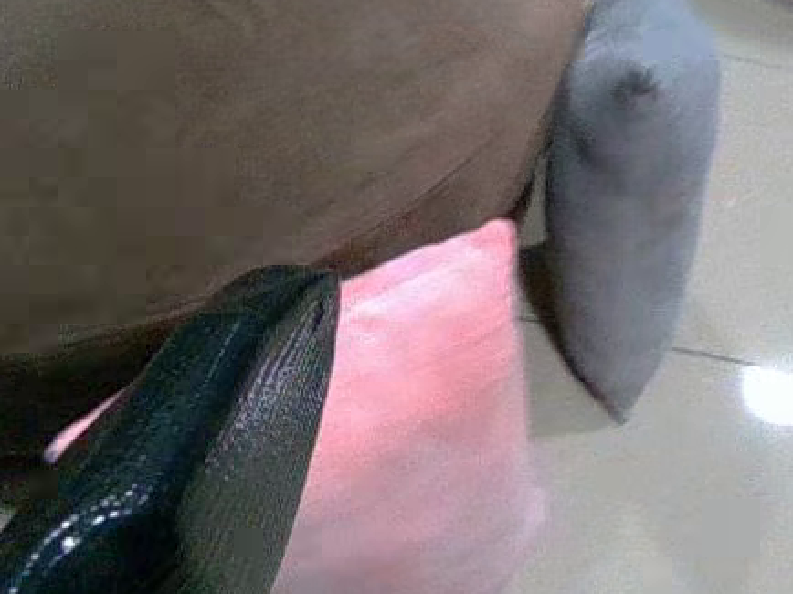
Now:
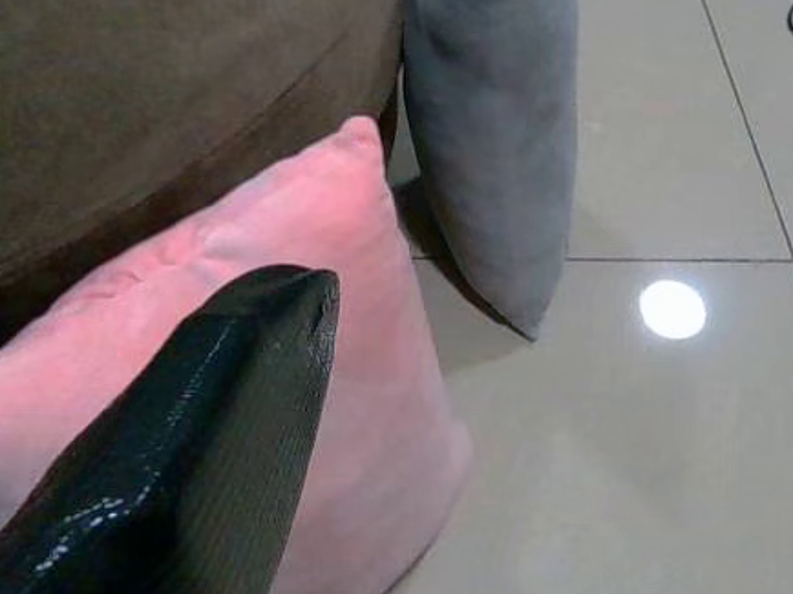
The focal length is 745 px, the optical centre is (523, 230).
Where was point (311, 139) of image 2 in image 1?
[455, 229]
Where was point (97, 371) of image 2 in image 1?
hidden
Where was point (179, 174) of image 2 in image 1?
[342, 246]
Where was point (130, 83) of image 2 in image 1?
[318, 167]
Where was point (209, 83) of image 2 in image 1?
[379, 172]
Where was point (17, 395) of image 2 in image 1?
hidden
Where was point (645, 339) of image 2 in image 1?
[734, 437]
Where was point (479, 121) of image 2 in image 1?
[605, 220]
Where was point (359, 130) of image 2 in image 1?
[496, 232]
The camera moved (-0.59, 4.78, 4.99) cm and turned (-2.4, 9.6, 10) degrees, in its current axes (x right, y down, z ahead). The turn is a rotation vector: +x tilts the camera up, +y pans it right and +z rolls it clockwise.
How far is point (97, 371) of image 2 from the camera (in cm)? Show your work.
Match in image 1: hidden, so can't triangulate
Depth by eye ≈ 33.1 cm
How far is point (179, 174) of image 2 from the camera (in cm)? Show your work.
Match in image 1: (342, 246)
Lens distortion: small
Without the rotation = (342, 246) rotated by (2.4, -9.6, -10) degrees = (207, 259)
Shift in y = 259 - 174 = 85 px
Pixels from centre = 259 - 230 = 29 px
Depth = (focal length * move down - pixels from centre * move ahead) / shift = (745 * 4.78 - 29 * 4.99) / 85 = (3561.1 - 144.71) / 85 = 3416.39 / 85 = 40.2 cm
